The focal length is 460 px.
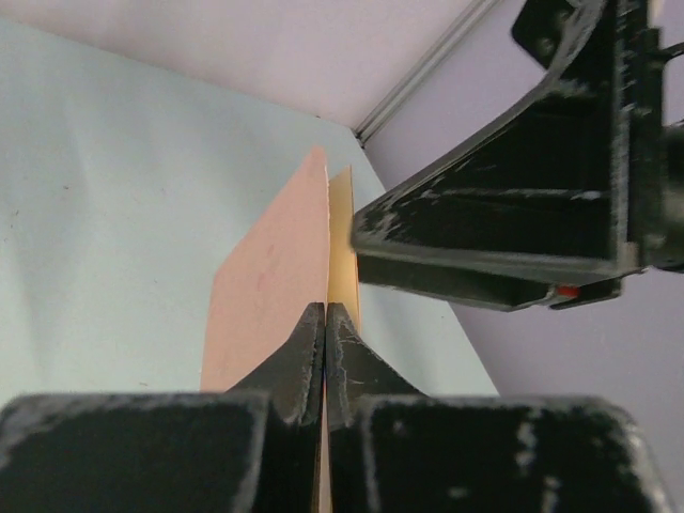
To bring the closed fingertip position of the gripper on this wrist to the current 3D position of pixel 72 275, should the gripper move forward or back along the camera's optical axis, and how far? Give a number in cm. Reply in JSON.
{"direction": "forward", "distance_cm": 24.8}

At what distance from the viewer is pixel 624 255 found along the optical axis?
0.143 m

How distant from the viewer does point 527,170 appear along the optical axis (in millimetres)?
151

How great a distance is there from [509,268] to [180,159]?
0.512 metres

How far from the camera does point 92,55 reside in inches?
22.88

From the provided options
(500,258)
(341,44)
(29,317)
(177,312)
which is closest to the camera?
(500,258)

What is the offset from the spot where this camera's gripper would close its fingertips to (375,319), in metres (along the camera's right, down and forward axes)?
(0.052, 0.069, 0.498)

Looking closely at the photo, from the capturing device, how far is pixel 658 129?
6.19 inches

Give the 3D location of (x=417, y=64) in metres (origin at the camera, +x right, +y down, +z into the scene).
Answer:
(0.148, -0.377, 0.904)

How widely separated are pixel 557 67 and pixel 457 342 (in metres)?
0.644

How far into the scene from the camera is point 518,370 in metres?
0.797

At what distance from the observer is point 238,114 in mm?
720

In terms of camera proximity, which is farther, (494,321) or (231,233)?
(494,321)

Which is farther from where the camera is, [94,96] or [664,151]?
[94,96]

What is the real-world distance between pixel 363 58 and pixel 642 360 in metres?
0.670

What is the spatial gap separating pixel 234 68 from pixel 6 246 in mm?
479

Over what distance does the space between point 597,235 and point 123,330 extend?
0.382 metres

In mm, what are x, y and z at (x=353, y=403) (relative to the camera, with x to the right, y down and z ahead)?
(2, 24, 74)

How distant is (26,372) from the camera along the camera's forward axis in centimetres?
33.3

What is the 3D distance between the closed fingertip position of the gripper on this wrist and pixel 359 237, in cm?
2.7

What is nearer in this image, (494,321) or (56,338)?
(56,338)

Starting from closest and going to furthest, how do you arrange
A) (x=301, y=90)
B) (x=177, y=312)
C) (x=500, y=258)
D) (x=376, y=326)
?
(x=500, y=258)
(x=177, y=312)
(x=376, y=326)
(x=301, y=90)

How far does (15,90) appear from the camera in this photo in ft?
1.541

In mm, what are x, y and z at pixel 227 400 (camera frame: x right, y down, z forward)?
(-9, 11, 34)

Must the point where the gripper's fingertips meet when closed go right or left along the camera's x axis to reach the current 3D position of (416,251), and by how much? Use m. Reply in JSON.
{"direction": "right", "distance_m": 0.029}

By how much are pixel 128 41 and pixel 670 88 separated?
0.759m

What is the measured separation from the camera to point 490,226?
14.8cm
